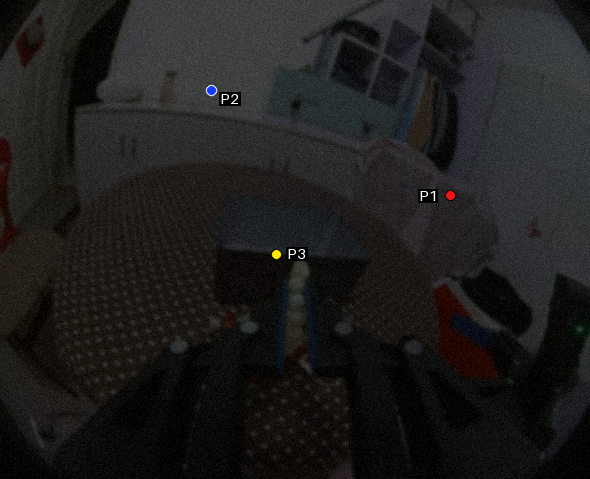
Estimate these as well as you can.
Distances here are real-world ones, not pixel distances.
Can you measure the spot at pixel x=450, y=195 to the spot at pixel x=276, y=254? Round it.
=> 36 inches.
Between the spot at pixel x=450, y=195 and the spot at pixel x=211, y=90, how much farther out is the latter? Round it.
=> 14 inches.
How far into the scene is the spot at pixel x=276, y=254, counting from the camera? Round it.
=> 7 inches.
